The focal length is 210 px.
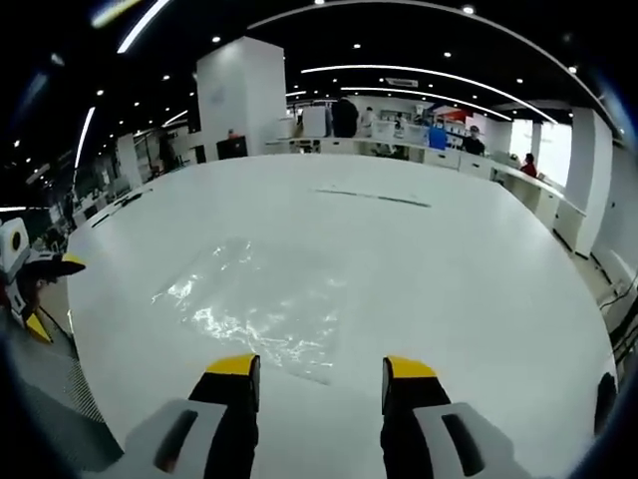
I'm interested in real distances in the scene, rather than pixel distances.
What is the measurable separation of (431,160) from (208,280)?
8.294 ft

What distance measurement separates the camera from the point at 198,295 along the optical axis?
221mm

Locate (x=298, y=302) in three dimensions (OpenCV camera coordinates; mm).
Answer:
(-21, 48, 212)

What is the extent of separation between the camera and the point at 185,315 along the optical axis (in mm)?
195

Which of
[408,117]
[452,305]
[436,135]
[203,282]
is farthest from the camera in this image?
[408,117]

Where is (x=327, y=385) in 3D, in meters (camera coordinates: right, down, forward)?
(0.006, 0.098, 0.139)

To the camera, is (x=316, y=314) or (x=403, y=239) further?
(x=403, y=239)

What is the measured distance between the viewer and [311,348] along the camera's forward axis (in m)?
0.168

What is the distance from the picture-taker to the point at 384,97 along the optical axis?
14.572ft

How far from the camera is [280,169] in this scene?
0.747 m

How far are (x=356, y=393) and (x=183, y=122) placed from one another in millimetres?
6376

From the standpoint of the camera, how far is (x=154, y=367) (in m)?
0.137

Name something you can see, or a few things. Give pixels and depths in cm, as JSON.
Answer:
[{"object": "bag", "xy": [254, 299], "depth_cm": 21.7}]

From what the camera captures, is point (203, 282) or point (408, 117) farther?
point (408, 117)

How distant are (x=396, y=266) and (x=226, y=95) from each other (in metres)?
3.155

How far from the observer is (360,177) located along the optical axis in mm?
602

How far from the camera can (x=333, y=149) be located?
237.1 centimetres

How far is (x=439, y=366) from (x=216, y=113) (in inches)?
131.60
